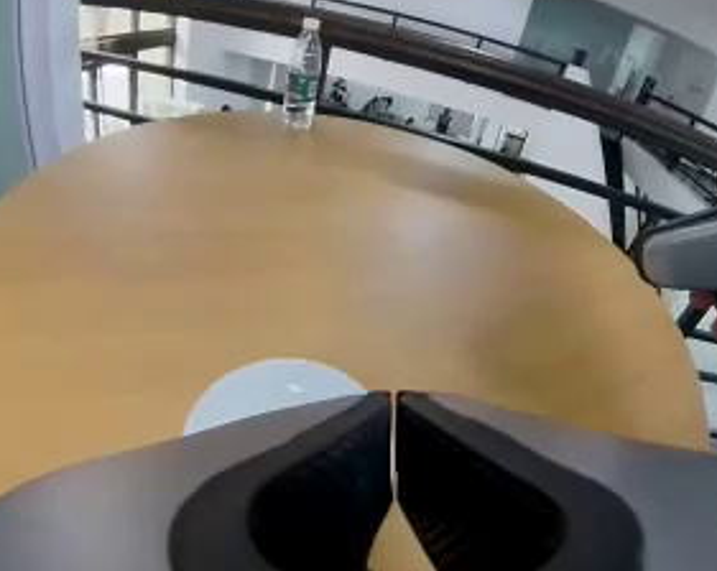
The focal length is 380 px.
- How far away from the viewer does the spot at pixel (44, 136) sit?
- about 0.87 metres
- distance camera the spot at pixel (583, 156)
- about 4.02 metres
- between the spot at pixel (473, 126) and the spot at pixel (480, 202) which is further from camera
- the spot at pixel (473, 126)
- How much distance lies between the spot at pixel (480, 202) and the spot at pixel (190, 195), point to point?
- about 0.48 metres
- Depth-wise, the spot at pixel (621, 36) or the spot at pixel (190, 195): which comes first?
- the spot at pixel (190, 195)
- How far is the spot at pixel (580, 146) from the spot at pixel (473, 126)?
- about 1.58 metres
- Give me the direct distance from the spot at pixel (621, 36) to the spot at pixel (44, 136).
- about 7.15 metres
